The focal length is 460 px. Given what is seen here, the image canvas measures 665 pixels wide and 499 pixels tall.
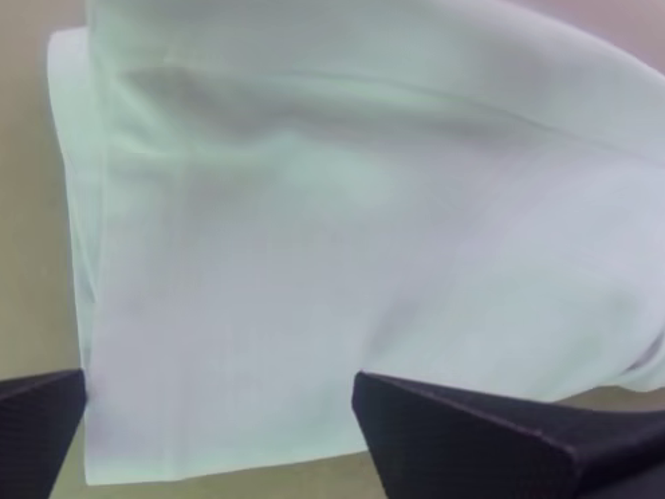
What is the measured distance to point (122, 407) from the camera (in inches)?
5.12

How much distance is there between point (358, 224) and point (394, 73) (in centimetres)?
5.3

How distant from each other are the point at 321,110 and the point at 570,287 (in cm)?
13.1

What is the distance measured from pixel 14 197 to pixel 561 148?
217mm

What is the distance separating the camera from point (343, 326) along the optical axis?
154 millimetres

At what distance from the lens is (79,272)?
13.3 cm

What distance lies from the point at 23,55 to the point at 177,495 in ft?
0.566

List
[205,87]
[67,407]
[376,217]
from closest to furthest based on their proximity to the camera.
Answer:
[67,407] < [205,87] < [376,217]

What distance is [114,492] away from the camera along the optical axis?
0.141 m

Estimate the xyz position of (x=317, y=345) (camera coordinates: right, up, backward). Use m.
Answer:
(-0.005, -0.031, -0.151)

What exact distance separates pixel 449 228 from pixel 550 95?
7.9cm

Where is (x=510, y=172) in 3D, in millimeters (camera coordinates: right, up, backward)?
(73, 31, -176)

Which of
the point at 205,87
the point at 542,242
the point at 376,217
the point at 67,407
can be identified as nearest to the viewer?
the point at 67,407

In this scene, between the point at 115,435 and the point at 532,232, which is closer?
the point at 115,435

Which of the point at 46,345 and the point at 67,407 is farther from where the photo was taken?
the point at 46,345

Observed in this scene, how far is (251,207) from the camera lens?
0.140 m

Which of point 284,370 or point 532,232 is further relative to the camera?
point 532,232

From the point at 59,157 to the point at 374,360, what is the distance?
5.00 inches

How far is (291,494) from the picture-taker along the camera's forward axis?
0.549 feet

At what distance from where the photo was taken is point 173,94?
0.401 ft

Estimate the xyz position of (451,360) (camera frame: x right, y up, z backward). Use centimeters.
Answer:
(4.6, -4.0, -16.6)

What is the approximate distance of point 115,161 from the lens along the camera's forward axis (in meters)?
0.127

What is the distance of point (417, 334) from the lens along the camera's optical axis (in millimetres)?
162
